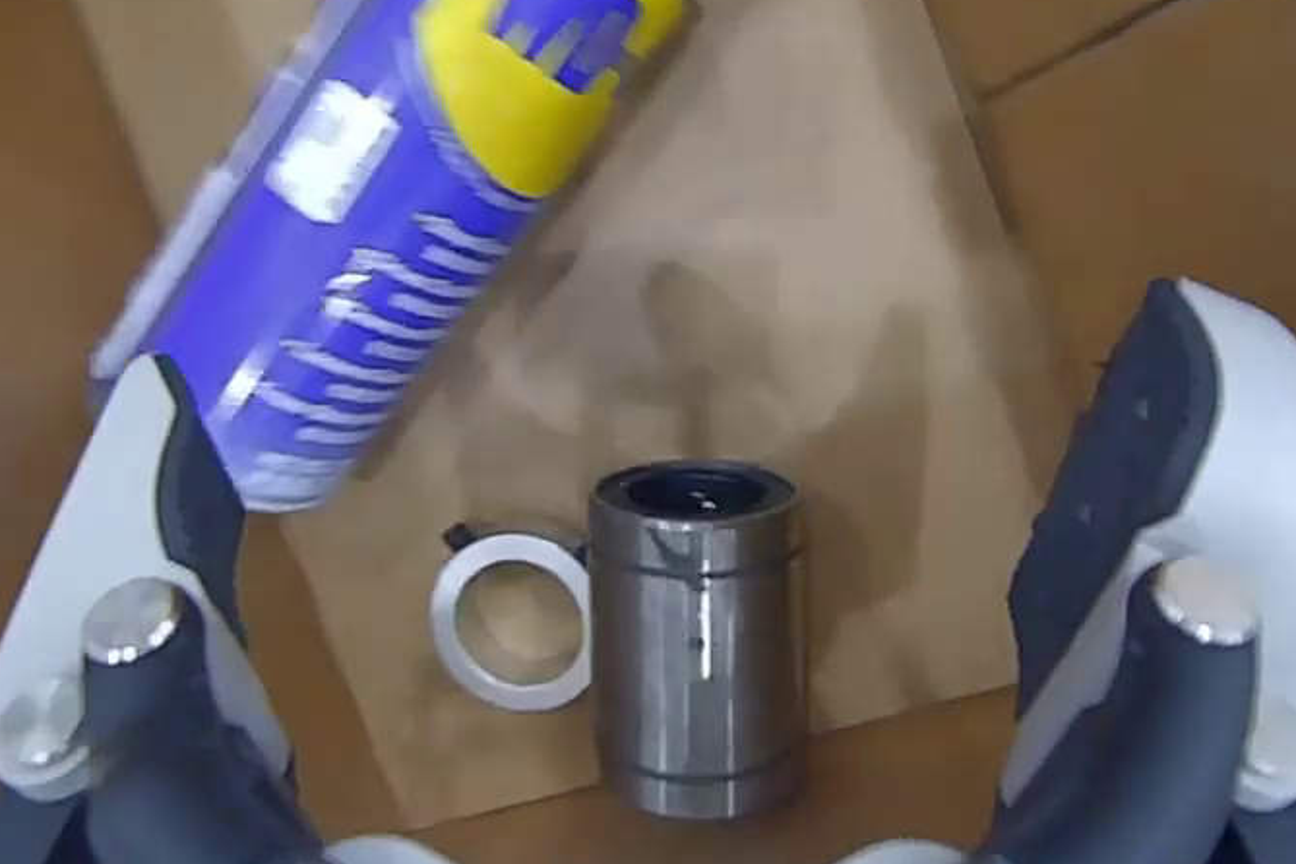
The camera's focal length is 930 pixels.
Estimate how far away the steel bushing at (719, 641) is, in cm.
21.2
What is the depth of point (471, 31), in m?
0.177
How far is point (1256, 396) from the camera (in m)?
0.081
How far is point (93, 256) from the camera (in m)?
0.237
